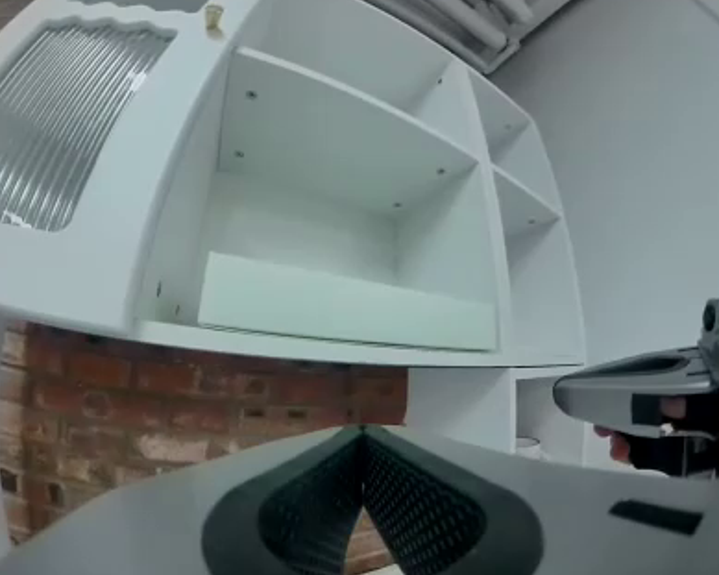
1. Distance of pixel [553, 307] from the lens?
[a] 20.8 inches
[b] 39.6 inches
[a]
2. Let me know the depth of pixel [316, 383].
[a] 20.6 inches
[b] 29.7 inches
[a]
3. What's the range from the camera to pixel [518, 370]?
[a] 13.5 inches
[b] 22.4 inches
[a]
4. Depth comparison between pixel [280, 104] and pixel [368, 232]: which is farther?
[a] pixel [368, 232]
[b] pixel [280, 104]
[a]
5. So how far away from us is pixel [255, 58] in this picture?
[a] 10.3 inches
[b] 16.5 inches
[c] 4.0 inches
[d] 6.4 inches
[a]
